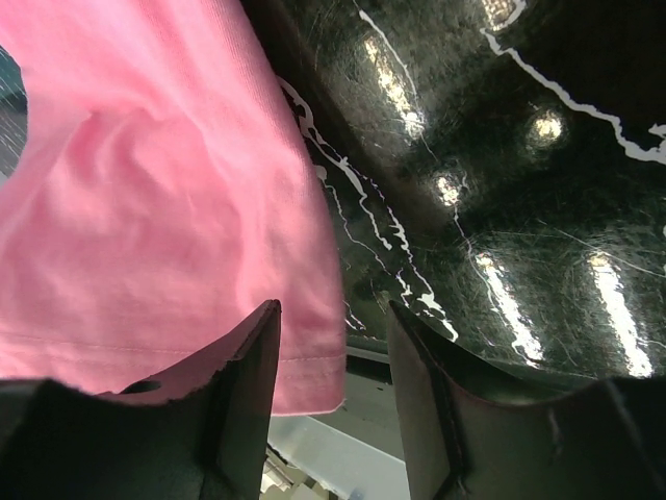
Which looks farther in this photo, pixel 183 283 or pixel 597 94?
pixel 183 283

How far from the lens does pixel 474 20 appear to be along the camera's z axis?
0.087 m

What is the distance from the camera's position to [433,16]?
0.092 meters

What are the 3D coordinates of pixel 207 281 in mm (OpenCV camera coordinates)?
(-53, 11, 165)

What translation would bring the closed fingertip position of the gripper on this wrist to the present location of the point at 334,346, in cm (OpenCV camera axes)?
(0.1, 1.6, 1.0)

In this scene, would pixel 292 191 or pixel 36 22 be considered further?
pixel 36 22

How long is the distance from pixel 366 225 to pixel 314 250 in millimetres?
26

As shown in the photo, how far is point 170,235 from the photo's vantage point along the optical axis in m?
0.169

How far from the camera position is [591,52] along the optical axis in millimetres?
79

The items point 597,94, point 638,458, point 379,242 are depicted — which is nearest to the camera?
point 638,458

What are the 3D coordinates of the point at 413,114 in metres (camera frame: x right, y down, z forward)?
(0.021, -0.039, 0.113)

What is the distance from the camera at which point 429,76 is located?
0.336 ft

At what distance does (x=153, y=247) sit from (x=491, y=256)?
132mm

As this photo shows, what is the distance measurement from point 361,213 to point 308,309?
0.042 metres

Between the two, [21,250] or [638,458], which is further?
[21,250]

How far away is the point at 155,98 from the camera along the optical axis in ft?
0.524

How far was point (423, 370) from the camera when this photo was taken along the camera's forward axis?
8.9 centimetres

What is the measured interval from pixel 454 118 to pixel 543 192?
1.18 inches

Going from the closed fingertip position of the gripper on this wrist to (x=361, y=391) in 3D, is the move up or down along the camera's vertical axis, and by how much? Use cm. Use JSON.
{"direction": "down", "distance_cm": 8.0}

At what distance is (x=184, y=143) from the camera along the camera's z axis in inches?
6.41

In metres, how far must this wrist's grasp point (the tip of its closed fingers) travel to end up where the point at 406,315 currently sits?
0.034

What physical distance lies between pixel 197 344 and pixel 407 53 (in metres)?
0.130

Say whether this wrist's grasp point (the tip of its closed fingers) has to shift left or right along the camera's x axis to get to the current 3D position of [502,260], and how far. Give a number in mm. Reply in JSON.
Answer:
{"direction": "right", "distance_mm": 55}

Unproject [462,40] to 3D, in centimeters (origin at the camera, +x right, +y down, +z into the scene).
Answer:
(2.8, -4.9, 9.2)

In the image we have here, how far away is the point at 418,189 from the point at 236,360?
0.078m

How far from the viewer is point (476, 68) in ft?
0.308

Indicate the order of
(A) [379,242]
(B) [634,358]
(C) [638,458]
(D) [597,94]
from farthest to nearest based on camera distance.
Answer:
(A) [379,242]
(B) [634,358]
(D) [597,94]
(C) [638,458]
